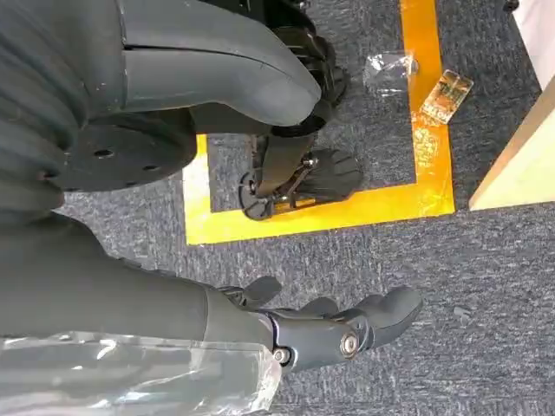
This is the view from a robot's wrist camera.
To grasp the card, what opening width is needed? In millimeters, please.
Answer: around 53 mm
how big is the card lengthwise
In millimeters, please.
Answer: around 86 mm
